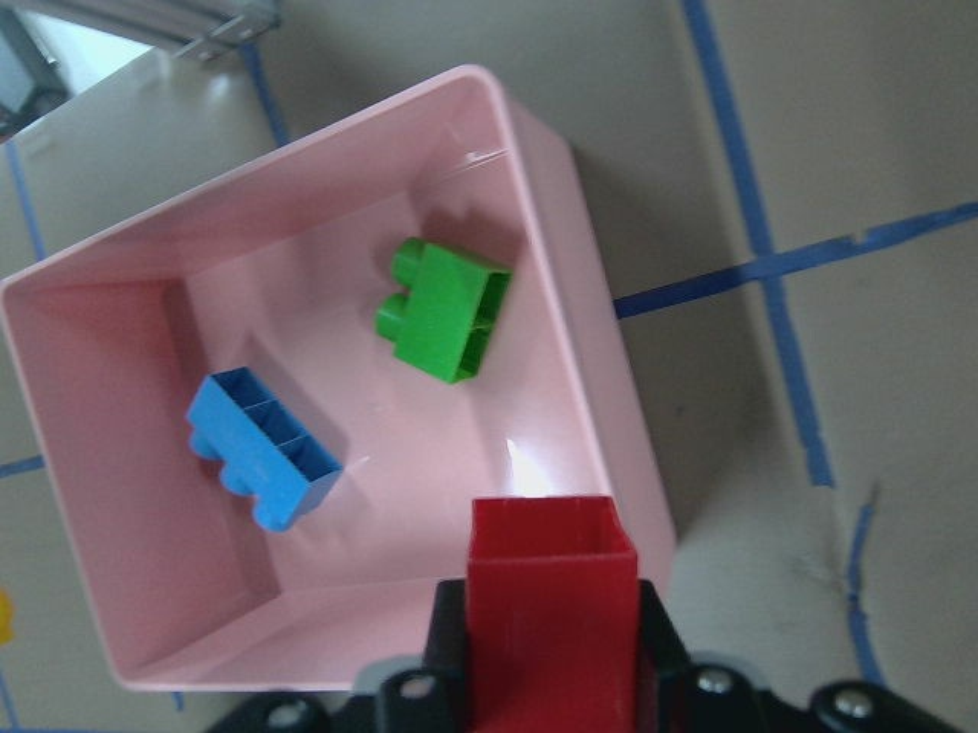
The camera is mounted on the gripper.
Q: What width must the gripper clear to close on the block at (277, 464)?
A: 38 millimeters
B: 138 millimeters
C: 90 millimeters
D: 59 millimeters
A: D
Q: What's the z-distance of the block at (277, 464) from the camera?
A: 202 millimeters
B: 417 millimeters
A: B
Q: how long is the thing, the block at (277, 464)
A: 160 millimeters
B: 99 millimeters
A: B
